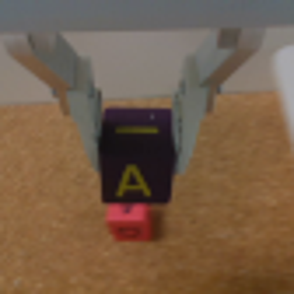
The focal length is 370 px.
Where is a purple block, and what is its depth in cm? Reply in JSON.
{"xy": [138, 155], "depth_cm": 16.7}
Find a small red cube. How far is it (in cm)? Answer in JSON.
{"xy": [127, 222], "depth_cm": 32.3}
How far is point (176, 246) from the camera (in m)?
0.338
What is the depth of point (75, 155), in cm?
42.3
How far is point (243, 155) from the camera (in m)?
0.399
